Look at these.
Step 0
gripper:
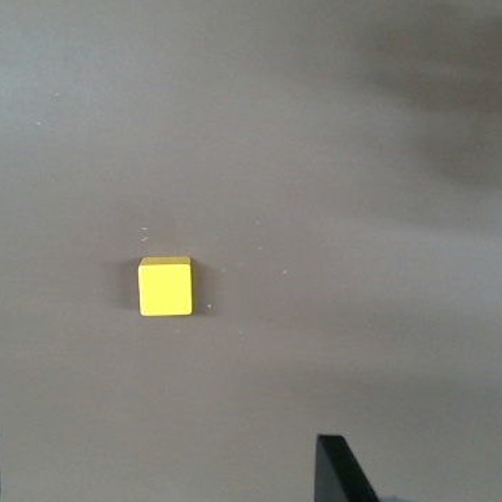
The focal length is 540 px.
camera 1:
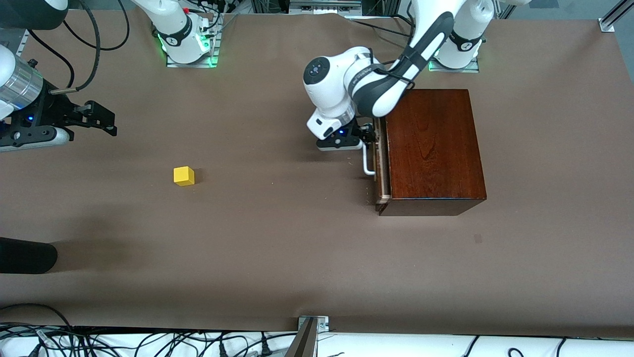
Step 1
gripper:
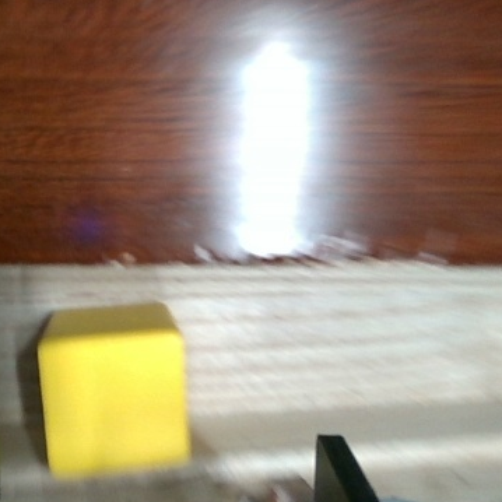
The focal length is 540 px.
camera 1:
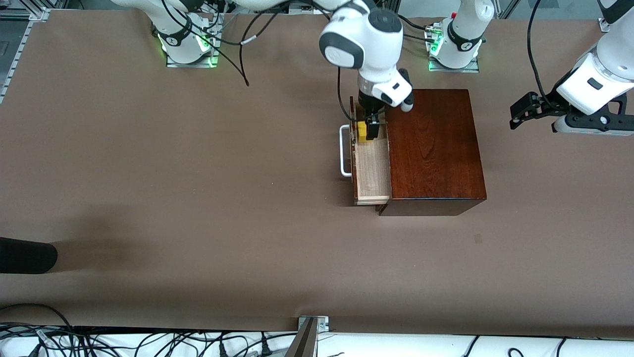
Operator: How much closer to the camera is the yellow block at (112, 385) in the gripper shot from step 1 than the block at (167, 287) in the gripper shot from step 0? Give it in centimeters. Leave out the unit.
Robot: 32.6
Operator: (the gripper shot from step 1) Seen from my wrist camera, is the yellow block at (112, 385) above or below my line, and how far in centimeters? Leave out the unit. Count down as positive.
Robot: -1.0
